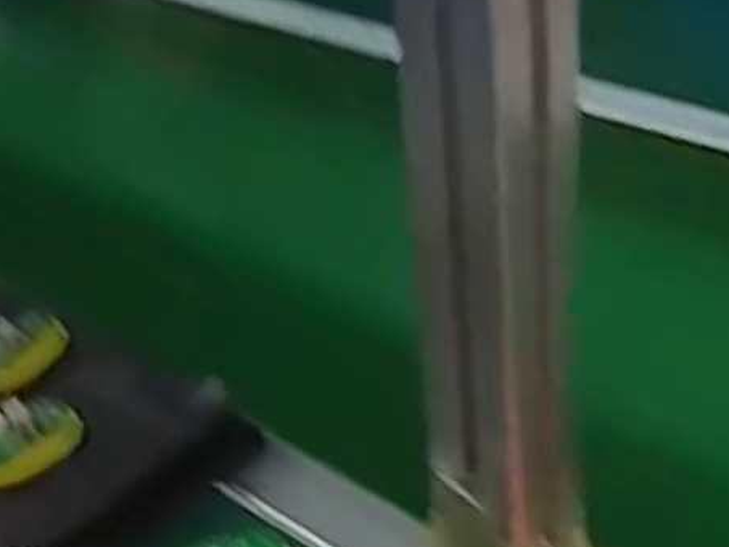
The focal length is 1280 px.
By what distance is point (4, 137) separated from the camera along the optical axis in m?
1.213

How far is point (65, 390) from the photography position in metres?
0.641

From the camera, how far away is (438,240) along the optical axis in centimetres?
41.5

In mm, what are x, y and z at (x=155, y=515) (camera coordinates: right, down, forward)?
(-98, 113, 598)

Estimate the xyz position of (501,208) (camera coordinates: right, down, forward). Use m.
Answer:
(0.042, -0.020, 0.394)

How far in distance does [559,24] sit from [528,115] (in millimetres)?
28

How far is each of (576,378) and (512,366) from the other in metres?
0.439

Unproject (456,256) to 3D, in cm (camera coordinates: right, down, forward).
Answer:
(3.0, -0.5, 41.1)

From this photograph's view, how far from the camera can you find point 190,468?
0.604 metres

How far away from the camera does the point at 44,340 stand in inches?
25.55

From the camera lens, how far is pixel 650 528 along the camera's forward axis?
2.966ft

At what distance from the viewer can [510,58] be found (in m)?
0.373

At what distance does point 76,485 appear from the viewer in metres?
0.581

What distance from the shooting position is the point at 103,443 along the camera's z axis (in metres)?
0.596
